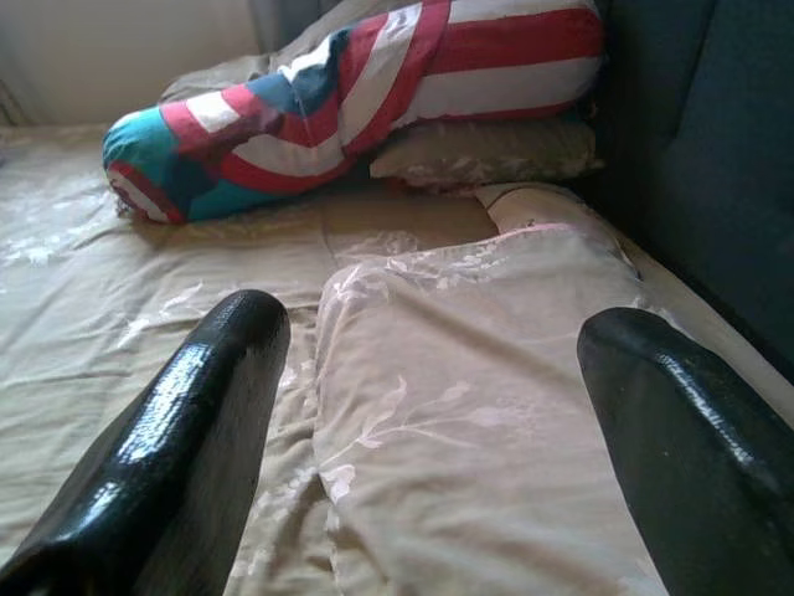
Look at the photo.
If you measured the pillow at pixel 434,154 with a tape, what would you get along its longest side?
39.0 cm.
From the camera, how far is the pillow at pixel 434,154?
84.7 cm.
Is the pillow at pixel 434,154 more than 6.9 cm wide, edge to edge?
Yes.
